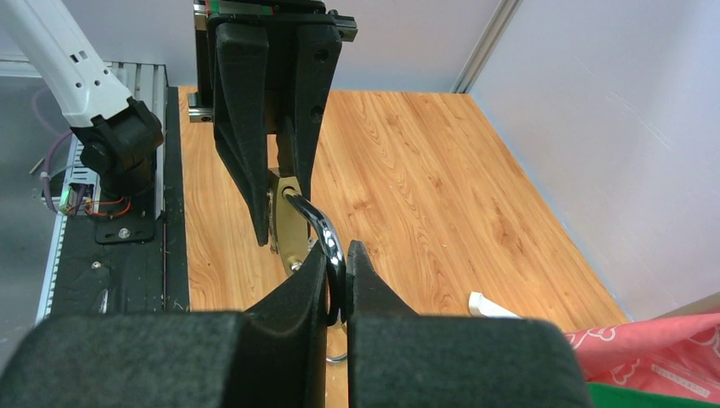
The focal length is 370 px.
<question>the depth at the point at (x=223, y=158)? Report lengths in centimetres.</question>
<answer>Roughly 23.5 centimeters from the viewpoint.</answer>
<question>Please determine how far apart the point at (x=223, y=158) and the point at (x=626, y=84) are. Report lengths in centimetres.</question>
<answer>It comes to 69.3 centimeters.</answer>
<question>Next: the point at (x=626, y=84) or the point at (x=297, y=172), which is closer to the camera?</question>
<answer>The point at (x=297, y=172) is closer.</answer>
